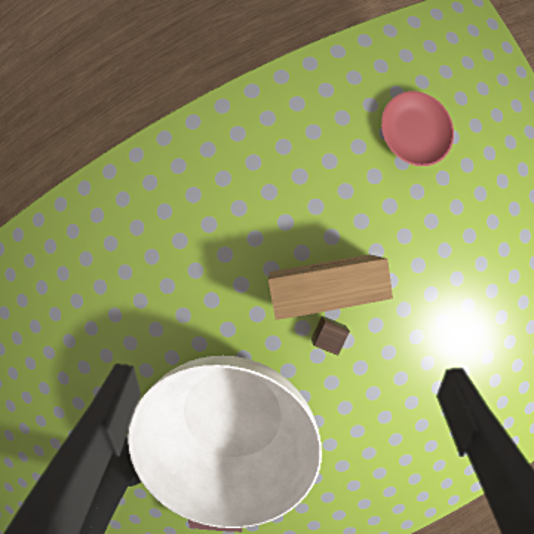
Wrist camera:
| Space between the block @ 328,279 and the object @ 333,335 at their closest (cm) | 2.4 |
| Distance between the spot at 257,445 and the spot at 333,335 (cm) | 21.3 |
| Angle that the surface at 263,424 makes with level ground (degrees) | 0 |
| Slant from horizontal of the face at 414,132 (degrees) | 0 |
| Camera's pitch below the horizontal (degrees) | 85 |
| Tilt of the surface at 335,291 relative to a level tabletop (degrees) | 0 |
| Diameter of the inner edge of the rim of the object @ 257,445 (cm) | 23.6 |
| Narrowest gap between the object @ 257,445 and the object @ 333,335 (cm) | 5.7 |
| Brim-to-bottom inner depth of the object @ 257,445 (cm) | 11.7 |
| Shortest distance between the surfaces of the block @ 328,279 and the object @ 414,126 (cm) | 13.7 |
